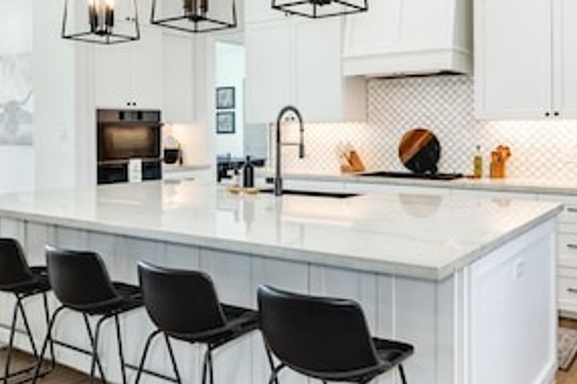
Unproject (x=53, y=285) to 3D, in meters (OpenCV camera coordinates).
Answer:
(-0.92, 0.36, 2.64)

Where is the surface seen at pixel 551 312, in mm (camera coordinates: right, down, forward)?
(1252, 565, 2957)

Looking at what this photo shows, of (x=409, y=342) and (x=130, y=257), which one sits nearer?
(x=409, y=342)

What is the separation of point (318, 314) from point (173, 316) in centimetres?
61

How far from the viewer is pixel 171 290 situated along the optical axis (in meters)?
2.15

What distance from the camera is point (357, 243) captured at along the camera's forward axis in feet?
6.67

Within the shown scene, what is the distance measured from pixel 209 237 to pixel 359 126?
3.51m

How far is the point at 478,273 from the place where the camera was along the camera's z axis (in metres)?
2.09

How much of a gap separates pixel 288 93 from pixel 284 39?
0.49 metres

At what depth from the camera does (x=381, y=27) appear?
4843 millimetres

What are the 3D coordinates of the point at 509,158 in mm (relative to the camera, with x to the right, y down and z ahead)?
(1694, -259, 4691)

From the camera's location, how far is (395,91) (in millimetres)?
5311

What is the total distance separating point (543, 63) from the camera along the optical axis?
163 inches

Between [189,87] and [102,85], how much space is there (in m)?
1.18

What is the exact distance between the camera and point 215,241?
86.9 inches

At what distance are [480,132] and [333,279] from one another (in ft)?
9.67

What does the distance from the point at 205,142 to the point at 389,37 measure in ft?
9.52

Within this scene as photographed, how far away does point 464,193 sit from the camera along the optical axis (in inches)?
173

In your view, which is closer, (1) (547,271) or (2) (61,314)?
(1) (547,271)

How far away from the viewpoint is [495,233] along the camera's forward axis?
2150 millimetres

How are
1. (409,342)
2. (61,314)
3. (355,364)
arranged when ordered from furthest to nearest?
1. (61,314)
2. (409,342)
3. (355,364)

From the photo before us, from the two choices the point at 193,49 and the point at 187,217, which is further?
the point at 193,49

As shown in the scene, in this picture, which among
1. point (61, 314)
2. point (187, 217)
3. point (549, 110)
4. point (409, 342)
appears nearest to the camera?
point (409, 342)
